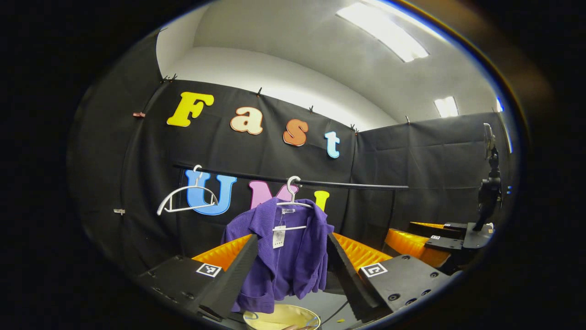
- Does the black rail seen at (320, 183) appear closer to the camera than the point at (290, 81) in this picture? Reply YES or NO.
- YES
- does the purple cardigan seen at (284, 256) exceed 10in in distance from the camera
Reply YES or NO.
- YES
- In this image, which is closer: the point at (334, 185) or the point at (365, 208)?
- The point at (334, 185) is closer to the camera.
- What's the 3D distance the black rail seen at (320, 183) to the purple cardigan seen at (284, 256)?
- roughly 13.0in
